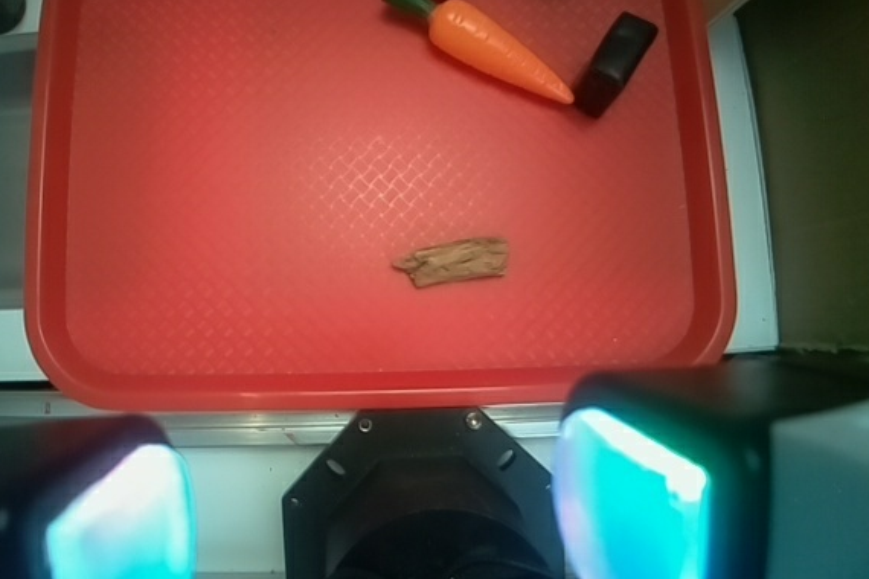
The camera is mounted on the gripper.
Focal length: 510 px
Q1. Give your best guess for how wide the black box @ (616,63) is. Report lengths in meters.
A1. 0.022 meters.

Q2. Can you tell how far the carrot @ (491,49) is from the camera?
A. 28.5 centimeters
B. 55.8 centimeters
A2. A

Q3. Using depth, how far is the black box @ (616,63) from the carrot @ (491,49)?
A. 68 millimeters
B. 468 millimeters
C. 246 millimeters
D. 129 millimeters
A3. A

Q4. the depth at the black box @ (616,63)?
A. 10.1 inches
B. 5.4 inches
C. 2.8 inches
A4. A

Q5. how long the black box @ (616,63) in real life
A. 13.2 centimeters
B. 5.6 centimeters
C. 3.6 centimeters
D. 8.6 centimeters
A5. B

